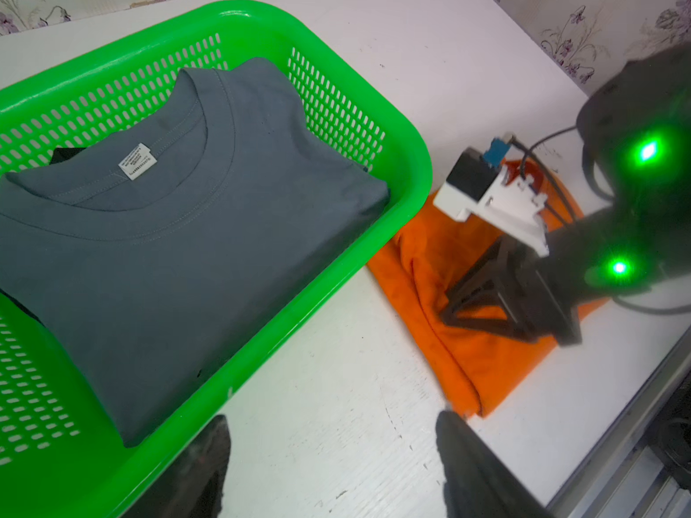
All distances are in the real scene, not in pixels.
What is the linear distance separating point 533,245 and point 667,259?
0.223 feet

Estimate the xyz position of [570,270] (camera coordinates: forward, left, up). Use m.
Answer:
(0.213, -0.157, -0.007)

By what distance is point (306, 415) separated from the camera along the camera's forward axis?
264mm

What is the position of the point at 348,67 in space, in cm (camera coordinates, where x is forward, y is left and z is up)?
(27.6, -0.2, 16.7)

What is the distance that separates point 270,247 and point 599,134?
22.8 cm

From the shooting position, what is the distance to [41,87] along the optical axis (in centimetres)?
21.8

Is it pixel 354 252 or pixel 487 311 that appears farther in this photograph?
pixel 487 311

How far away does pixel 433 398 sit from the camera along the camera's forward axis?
29.1cm

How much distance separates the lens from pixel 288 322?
0.621 ft

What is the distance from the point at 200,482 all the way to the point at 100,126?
0.302m

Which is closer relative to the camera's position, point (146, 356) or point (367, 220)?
point (146, 356)

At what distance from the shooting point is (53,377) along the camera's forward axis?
0.732 feet

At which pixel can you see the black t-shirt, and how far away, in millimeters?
(63, 155), 241 millimeters

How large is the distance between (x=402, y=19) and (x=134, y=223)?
0.484m

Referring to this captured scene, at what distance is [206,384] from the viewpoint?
6.80 inches

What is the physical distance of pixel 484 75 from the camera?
0.466m

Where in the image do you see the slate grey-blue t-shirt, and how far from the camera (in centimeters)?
[170,253], 24.5 centimeters

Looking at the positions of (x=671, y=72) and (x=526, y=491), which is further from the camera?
(x=671, y=72)

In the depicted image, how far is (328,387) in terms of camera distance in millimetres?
276

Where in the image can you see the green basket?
(416, 166)
